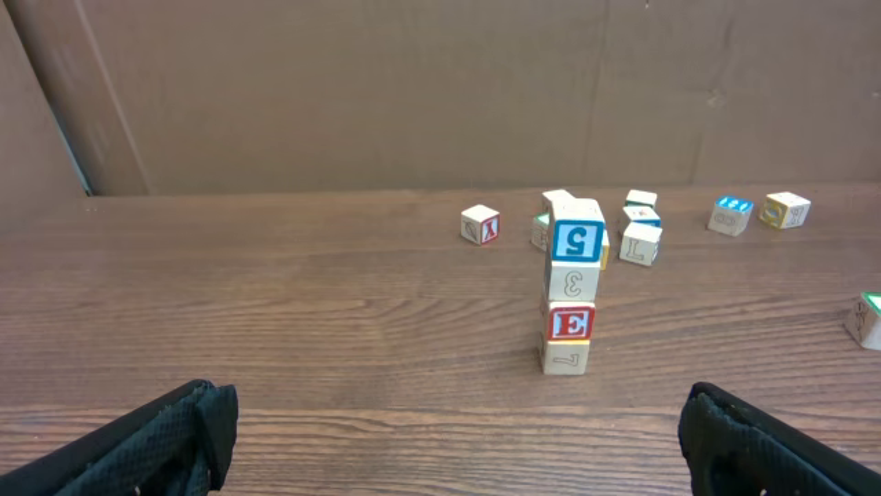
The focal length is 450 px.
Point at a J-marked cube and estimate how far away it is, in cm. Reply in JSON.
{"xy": [478, 218], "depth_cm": 47.2}
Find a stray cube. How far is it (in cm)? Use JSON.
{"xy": [733, 208], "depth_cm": 47.0}
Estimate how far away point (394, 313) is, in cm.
38.6
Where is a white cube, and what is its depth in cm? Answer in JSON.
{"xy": [643, 199], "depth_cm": 49.7}
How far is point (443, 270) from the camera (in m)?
0.442
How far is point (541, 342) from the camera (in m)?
0.327
